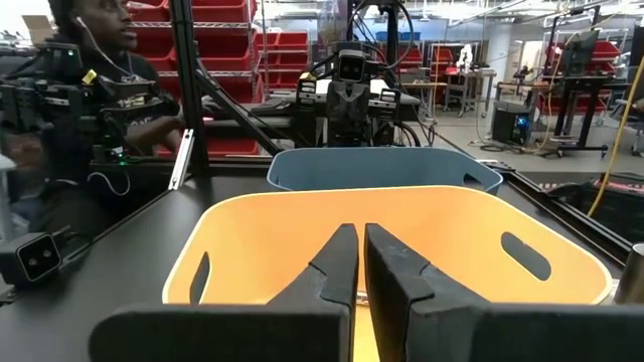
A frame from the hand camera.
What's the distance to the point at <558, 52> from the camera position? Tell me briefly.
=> The estimated depth of the point at <558, 52> from the camera is 383.1cm.
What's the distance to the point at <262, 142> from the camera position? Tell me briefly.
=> The estimated depth of the point at <262, 142> from the camera is 77.8cm.
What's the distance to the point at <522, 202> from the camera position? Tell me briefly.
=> The estimated depth of the point at <522, 202> from the camera is 61.5cm.
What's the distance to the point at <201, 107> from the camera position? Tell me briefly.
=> The estimated depth of the point at <201, 107> from the camera is 73.6cm.
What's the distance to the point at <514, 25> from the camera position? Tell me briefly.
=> The estimated depth of the point at <514, 25> from the camera is 451.0cm.
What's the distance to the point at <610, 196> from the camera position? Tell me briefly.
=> The estimated depth of the point at <610, 196> from the camera is 193.6cm.
